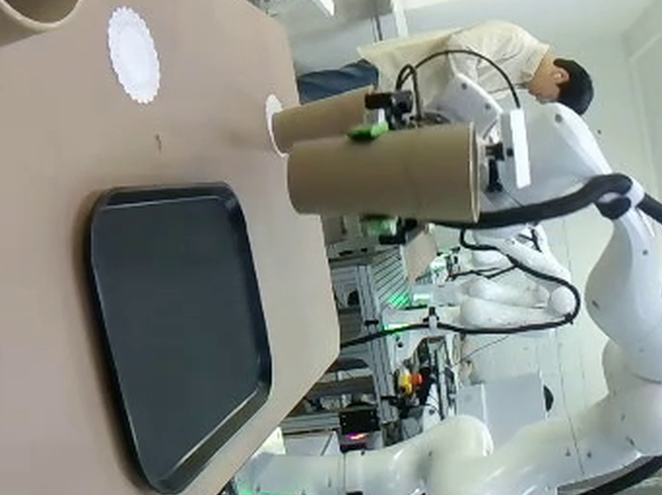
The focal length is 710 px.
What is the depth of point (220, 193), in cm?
77.3
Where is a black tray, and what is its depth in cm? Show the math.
Location: (173, 286)
Edge pixels: (155, 190), (207, 458)
Size in pixels = sqrt((207 - 155)^2 + (458 - 190)^2) = 273 px
Physical size ≈ 25.8 cm
Distance = focal length * physical size / size in pixels = 710 * 25.8 / 273 = 67.1 cm
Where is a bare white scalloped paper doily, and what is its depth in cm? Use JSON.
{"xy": [131, 45], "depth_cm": 60.9}
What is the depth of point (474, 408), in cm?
274.7
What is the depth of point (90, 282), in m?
0.516
